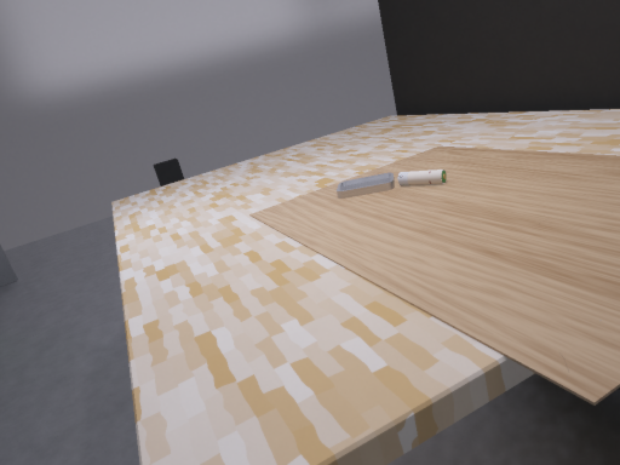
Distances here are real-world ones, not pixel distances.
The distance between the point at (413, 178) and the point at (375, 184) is 5.8cm.
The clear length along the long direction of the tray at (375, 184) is 8.4cm.
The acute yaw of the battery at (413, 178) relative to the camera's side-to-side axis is 36°.
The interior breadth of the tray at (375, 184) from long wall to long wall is 5.5cm.
